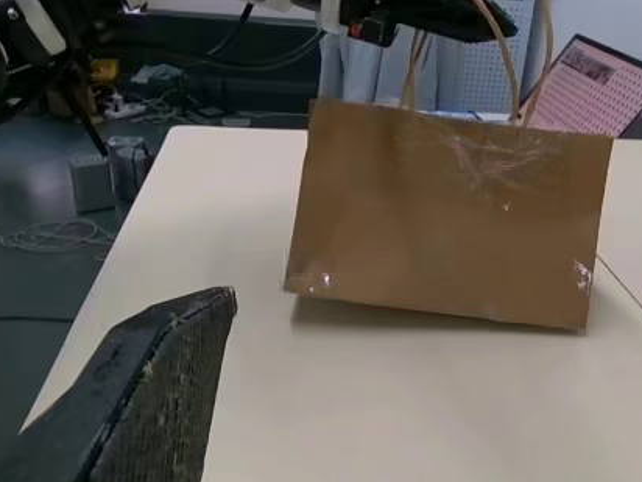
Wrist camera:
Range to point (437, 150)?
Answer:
The depth is 377 millimetres.
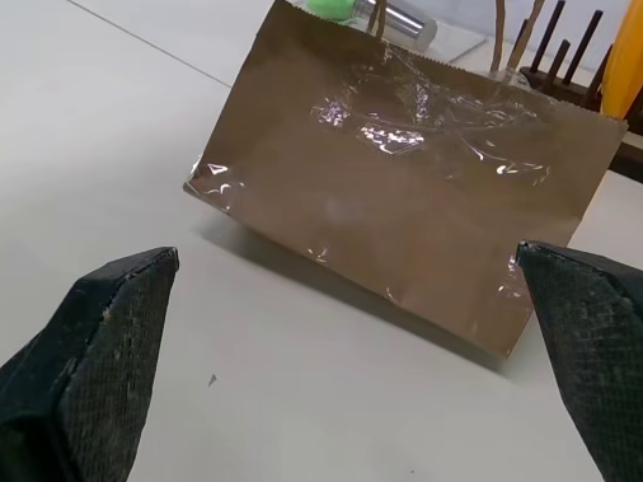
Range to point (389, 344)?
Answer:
The depth is 262 millimetres.
